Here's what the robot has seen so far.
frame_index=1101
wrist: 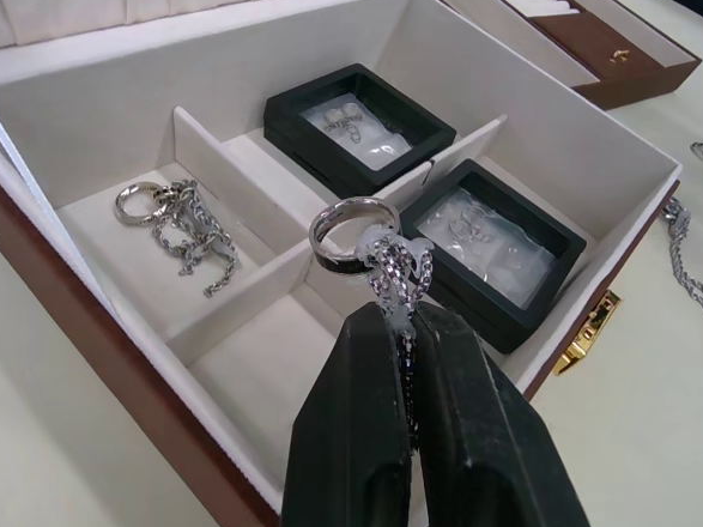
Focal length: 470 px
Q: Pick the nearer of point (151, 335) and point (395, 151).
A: point (151, 335)
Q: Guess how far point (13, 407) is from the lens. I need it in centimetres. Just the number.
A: 14
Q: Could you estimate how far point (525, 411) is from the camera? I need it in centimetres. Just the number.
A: 7
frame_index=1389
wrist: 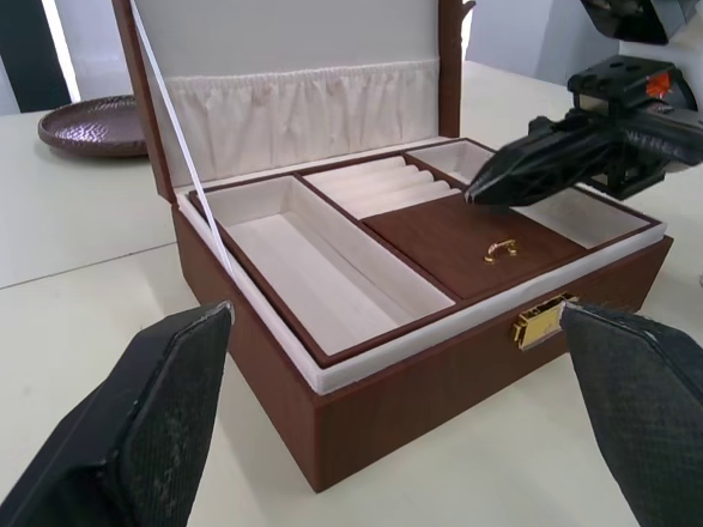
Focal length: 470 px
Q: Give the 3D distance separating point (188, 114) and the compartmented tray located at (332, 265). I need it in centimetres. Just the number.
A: 12
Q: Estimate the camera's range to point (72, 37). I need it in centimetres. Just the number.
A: 73
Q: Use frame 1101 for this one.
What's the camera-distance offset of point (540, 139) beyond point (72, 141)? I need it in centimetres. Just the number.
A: 8
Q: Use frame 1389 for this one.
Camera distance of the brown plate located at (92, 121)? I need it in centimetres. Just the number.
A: 51
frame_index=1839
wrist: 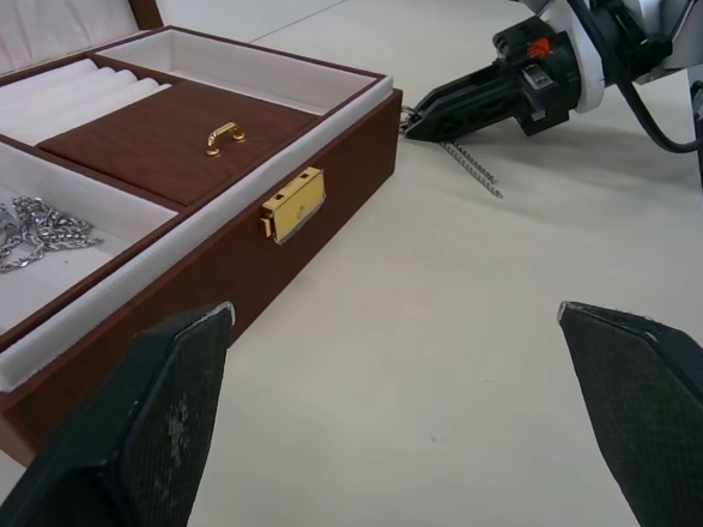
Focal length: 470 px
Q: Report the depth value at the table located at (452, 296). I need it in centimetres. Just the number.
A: 21
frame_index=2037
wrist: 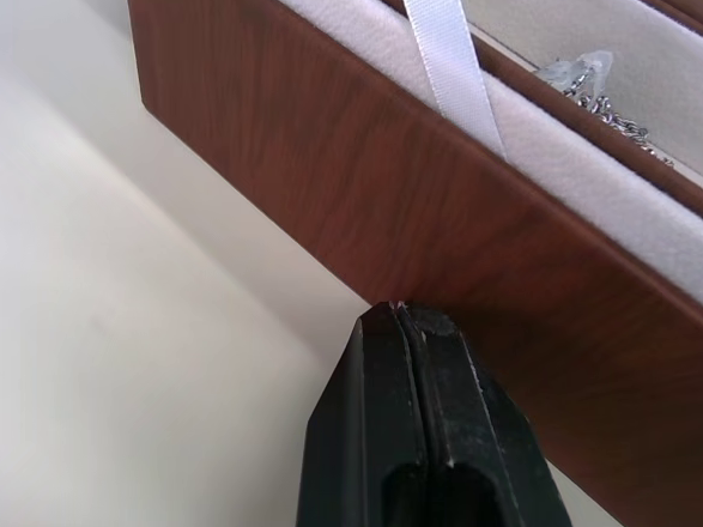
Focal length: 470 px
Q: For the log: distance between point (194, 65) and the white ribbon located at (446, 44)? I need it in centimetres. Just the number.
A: 6
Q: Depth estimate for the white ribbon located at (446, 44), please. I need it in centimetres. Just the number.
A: 7
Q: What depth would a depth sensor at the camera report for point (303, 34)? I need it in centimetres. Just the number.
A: 8
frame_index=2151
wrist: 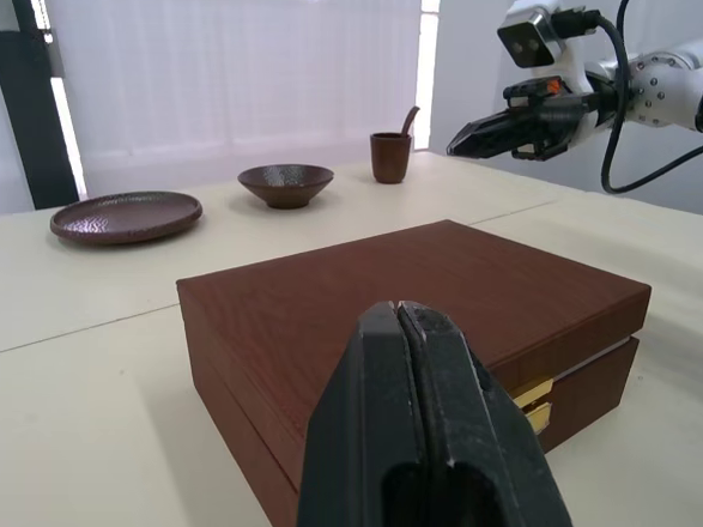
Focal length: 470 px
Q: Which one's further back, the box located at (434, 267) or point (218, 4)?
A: point (218, 4)
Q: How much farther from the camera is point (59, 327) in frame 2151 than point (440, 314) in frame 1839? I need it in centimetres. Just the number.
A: 18
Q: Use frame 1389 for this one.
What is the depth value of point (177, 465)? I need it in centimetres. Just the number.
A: 7
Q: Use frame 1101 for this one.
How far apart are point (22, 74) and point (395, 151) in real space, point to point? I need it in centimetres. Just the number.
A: 15
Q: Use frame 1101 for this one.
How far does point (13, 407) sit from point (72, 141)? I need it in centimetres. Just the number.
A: 9
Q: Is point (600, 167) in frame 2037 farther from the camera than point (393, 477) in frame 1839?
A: no
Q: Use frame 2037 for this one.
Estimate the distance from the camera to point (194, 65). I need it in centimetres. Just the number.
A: 10
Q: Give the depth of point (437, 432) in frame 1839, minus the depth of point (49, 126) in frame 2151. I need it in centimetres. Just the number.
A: -62
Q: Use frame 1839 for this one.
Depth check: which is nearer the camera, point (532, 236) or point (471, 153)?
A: point (532, 236)
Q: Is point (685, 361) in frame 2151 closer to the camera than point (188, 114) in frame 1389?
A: no
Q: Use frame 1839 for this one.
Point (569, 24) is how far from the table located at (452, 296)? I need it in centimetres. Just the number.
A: 18
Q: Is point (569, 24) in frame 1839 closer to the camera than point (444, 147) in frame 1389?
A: yes
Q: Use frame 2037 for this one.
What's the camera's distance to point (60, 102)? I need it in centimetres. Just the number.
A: 12
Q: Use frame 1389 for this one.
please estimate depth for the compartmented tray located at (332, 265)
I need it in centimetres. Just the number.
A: 24
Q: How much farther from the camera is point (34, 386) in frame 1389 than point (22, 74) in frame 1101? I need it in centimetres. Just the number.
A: 8
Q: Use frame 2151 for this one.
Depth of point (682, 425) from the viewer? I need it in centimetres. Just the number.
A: 28
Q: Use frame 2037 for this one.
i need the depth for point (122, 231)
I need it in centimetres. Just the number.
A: 10
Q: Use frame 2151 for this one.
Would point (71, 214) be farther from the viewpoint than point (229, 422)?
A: yes
